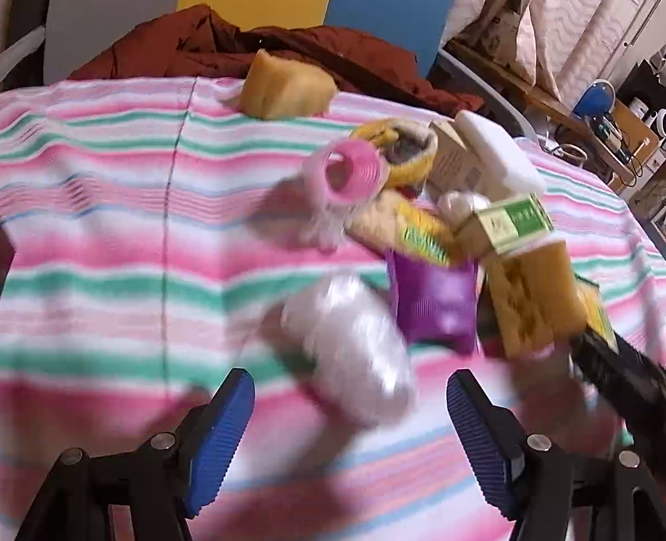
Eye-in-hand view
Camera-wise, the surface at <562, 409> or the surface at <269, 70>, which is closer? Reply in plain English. The surface at <562, 409>, I think.
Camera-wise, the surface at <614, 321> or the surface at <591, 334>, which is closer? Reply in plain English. The surface at <591, 334>, I think.
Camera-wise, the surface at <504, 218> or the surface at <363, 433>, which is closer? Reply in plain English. The surface at <363, 433>, I think.
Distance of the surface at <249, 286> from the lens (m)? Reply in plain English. 0.178 m, roughly.
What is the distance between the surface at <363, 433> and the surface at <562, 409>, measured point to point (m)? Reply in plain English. Around 0.148 m, point to point.
